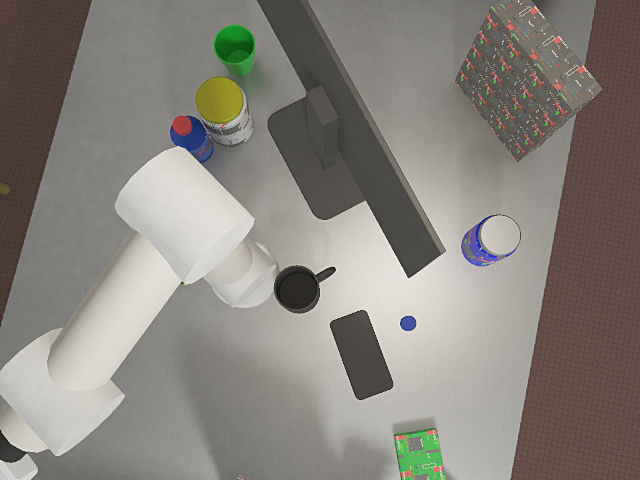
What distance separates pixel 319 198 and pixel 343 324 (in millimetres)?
227

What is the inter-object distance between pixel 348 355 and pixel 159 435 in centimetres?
35.3

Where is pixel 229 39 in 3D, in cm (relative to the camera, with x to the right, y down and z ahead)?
(-16.2, -35.9, 129.2)

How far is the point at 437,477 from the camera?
1.20 m

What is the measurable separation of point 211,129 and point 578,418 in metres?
1.39

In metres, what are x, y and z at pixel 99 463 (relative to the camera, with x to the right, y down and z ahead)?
(-0.378, 0.383, 1.237)

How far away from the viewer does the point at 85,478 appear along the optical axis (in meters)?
1.23

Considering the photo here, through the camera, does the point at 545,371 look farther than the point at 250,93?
Yes

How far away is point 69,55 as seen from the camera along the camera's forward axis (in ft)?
7.15

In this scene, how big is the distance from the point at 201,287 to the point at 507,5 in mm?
681

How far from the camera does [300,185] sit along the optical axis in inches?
50.82

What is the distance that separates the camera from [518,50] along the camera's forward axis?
1039 mm

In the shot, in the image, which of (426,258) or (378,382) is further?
(378,382)

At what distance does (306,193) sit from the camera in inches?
50.74

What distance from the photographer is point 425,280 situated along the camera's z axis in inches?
50.21

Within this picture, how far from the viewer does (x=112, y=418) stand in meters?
1.25

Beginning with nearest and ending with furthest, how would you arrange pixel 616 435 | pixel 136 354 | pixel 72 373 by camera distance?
pixel 72 373, pixel 136 354, pixel 616 435
